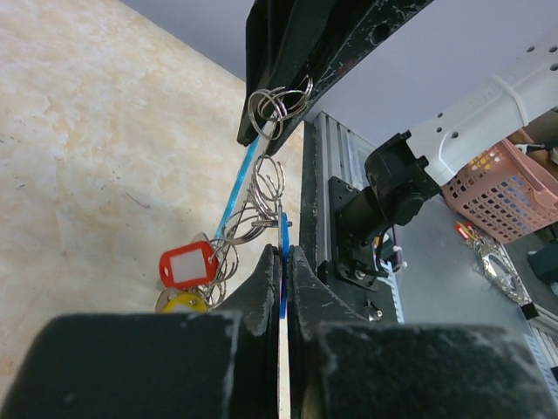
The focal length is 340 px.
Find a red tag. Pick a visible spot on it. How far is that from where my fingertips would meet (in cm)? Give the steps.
Where the fingertips would meet: pixel (285, 254), depth ≈ 14.9 cm
Red tag: pixel (187, 266), depth ≈ 17.9 cm
Ahead = object depth - fingertip depth = 17.9 - 14.9 = 3.0 cm
Right of the fingertips ≈ -5.2 cm
Down from the fingertips ≈ 1.1 cm
Distance = √(ahead² + right² + down²) = √(3.0² + (-5.2)² + 1.1²) = 6.1 cm
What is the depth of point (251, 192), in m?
0.16
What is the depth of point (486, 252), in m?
0.76
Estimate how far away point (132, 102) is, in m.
0.41
